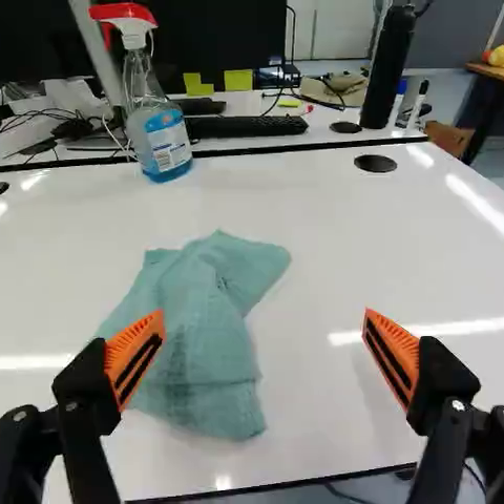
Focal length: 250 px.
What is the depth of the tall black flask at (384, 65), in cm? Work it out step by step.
True size ≈ 6.8 cm
Endpoints: (374, 62), (401, 70)
Size in the image = √((401 − 374)² + (70 − 62)²) = 28 px
Distance = focal length × true size ÷ size in the image = 250 × 6.8 ÷ 28 = 60.7 cm
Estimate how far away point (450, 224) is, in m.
0.40
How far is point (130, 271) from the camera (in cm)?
32.8
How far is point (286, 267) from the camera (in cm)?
33.3
